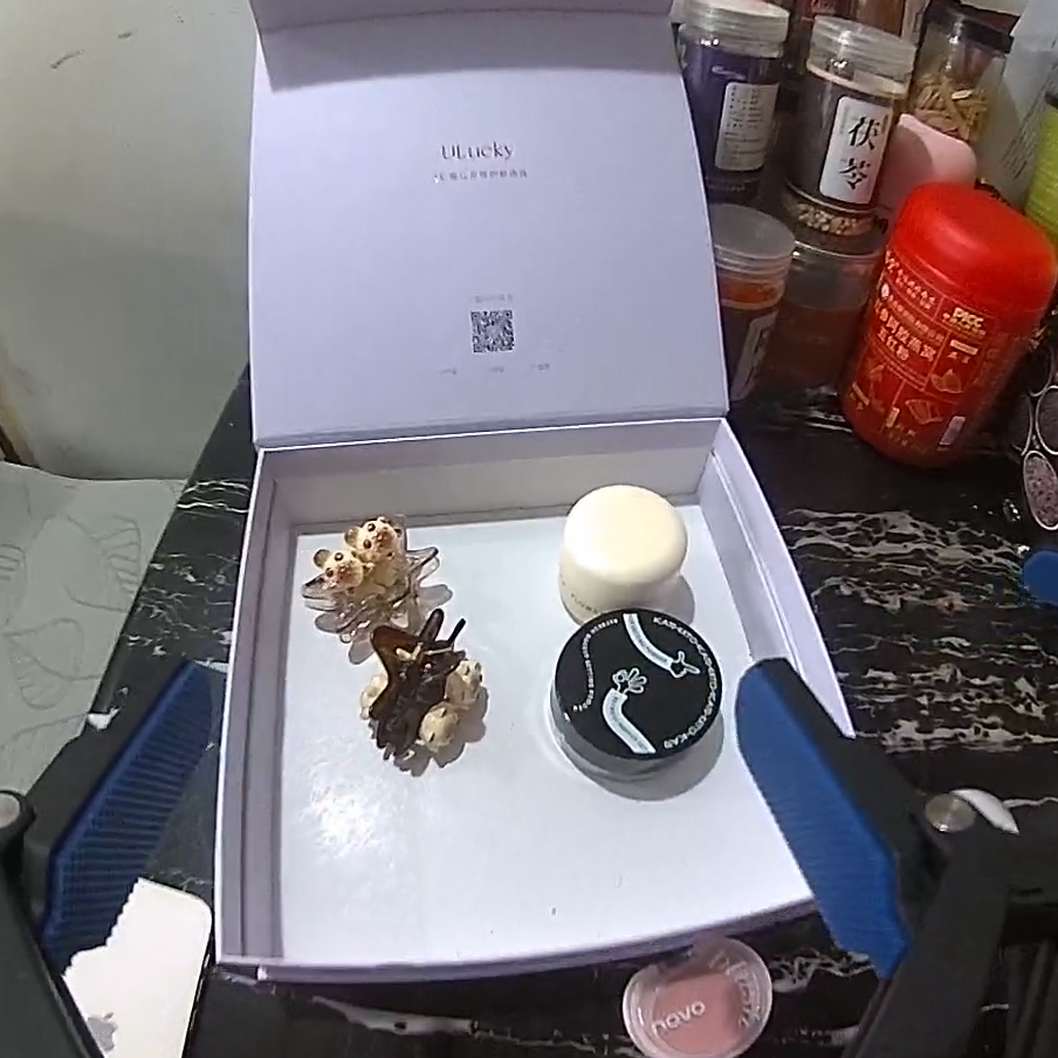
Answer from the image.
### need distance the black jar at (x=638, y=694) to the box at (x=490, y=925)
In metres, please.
0.107 m

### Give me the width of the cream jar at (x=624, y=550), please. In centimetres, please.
5.6 cm

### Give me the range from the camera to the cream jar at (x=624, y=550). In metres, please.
0.290 m

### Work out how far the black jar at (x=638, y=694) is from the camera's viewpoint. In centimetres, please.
26.3 cm

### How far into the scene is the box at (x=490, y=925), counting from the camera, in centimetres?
22.9 cm

